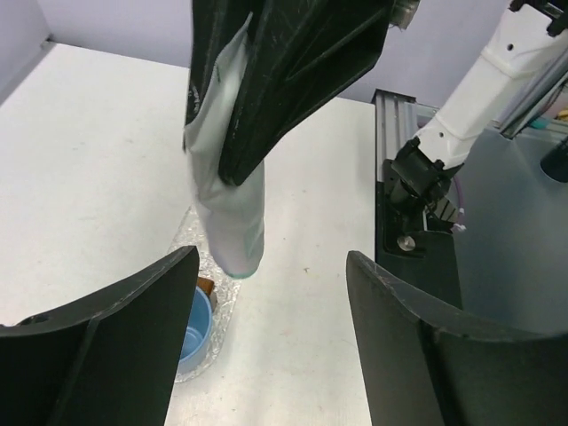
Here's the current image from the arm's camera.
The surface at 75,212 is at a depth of 534 mm.
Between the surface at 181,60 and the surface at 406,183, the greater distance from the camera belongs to the surface at 181,60.
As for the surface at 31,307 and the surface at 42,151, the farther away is the surface at 42,151.
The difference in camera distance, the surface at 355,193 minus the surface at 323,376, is 168 mm.
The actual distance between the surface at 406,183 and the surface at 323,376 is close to 305 mm.
